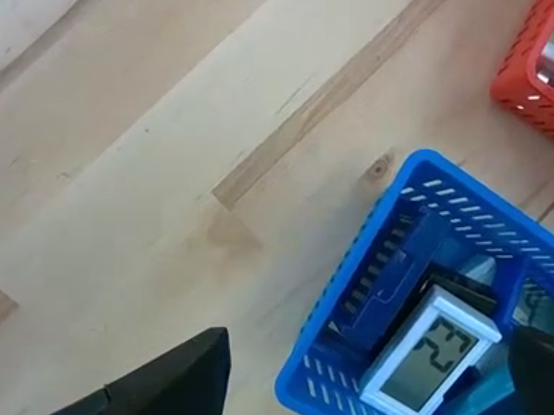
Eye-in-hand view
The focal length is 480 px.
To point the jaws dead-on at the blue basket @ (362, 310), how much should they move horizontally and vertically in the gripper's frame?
0.3 cm to the right, then 2.8 cm down
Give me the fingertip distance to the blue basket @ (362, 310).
8.2 cm
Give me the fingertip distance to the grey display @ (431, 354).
11.4 cm
